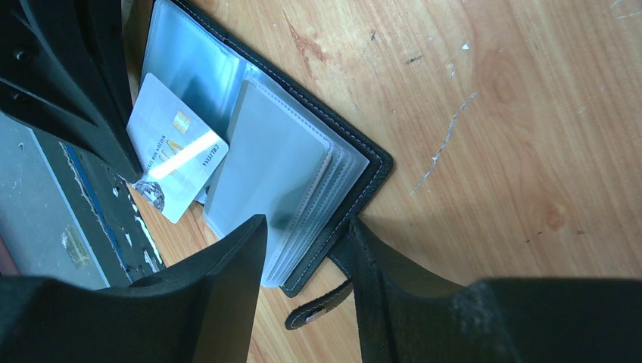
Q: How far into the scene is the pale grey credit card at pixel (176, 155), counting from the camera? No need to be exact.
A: Approx. 18 centimetres
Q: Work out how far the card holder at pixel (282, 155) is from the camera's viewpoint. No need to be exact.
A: Approx. 14 centimetres
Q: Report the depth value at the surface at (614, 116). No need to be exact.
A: Approx. 9 centimetres
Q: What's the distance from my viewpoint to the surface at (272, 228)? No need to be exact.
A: Approx. 16 centimetres
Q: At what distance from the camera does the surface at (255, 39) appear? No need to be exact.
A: Approx. 15 centimetres
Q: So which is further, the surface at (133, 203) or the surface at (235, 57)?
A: The surface at (133, 203)
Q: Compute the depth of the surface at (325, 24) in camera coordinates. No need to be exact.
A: Approx. 13 centimetres
